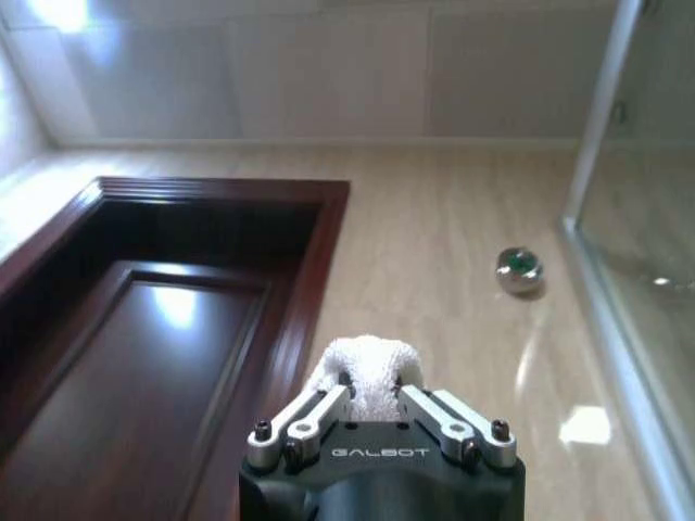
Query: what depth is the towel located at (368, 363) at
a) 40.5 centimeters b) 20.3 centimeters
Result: b
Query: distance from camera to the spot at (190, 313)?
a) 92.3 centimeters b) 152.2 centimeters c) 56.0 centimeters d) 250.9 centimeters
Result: a
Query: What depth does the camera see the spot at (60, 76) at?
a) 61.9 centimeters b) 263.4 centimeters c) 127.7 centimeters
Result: c
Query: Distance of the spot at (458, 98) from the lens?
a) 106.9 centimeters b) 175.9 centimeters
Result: a
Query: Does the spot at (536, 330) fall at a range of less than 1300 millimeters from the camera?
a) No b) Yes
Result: b
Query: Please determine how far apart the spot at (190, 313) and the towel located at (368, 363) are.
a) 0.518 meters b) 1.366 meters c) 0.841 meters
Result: c
